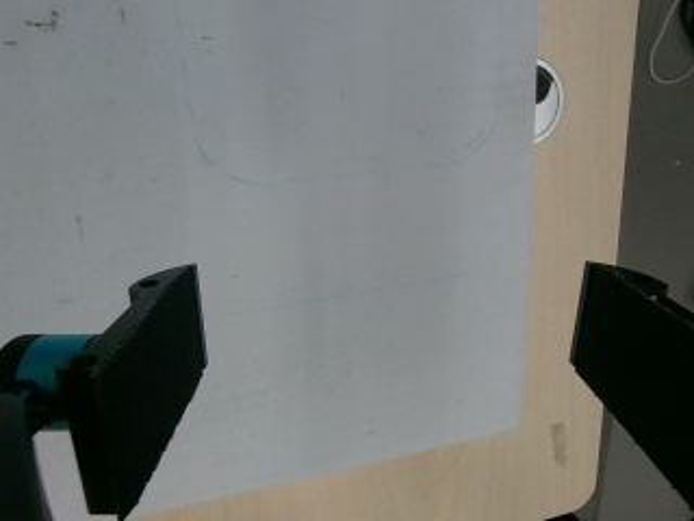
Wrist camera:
The spot at pixel column 554, row 483 has a depth from the camera of 16.0 inches.
The spot at pixel column 280, row 417 sits 11.7 inches from the camera.
Between the spot at pixel column 283, row 150 and the spot at pixel column 276, row 285, the distance is 3.0 inches.
Straight-line distance, the spot at pixel column 280, row 417 to the spot at pixel column 543, row 257: 8.6 inches.
The distance from the camera to the spot at pixel column 543, row 257 is 13.7 inches.
The spot at pixel column 283, row 150 lies at roughly 10.2 inches from the camera.
The distance from the camera to the spot at pixel column 614, row 344 is 3.7 inches.
